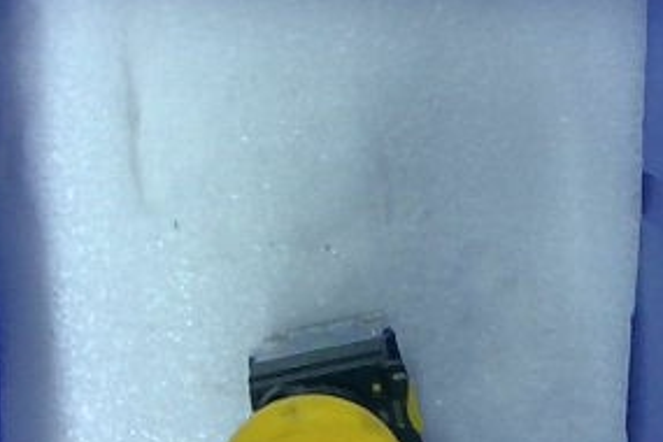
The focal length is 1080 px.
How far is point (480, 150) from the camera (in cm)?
28.0
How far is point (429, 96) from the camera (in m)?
0.28
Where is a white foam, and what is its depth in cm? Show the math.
Position in the image: (243, 152)
Edges: (3, 347), (626, 347)
Span in pixels = 626 - 3 = 623 px
Actual span ≈ 16.4 cm
Distance from the camera = focal length × actual span / span in pixels = 1080 × 16.4 / 623 = 28.4 cm
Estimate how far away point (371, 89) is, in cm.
27.8
